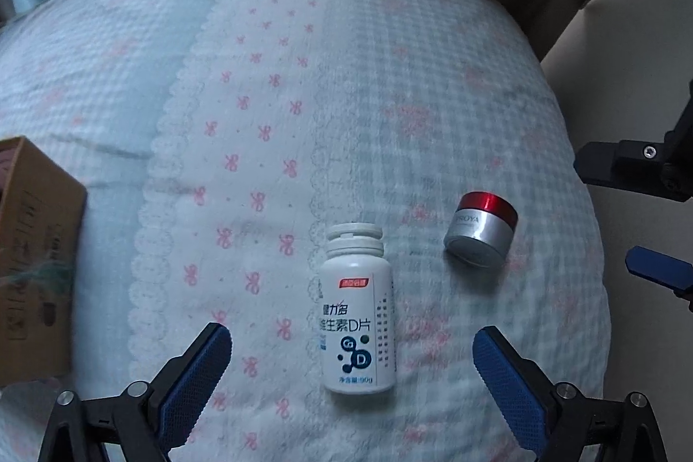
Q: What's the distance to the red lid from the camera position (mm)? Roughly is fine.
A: 199
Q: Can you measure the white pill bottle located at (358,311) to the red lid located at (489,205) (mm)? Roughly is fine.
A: 120
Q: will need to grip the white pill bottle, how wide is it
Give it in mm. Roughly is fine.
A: 43
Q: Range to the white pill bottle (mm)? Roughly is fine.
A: 163
